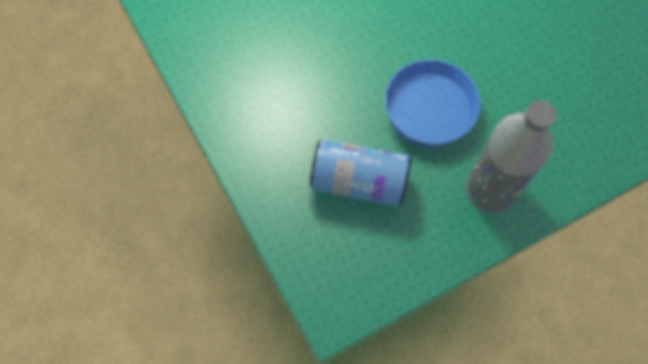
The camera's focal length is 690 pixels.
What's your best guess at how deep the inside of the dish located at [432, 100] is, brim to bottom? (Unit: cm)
2.5
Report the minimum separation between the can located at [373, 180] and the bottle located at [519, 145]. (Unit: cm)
7.9
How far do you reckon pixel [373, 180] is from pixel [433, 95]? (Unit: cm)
18.6
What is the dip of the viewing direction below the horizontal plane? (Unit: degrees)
67
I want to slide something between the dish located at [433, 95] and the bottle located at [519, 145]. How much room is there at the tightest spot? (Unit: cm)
4.2
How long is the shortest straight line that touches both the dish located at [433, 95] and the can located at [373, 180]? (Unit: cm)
3.0
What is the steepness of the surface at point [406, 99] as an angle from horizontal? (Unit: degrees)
1
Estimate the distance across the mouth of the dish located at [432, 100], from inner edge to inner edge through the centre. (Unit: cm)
12.4
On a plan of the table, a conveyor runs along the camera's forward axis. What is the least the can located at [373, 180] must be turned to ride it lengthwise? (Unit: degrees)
82
